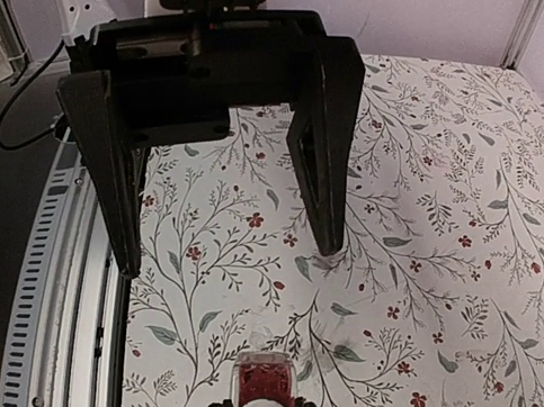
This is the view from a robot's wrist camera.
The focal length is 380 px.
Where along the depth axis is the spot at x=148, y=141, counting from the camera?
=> About 17.3 cm
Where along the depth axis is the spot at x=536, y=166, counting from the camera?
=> About 50.0 cm
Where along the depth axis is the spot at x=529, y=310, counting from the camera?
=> About 36.1 cm
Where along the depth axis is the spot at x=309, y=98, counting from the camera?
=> About 15.8 cm
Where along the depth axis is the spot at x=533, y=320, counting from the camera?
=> About 35.3 cm
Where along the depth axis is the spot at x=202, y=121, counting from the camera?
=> About 17.8 cm
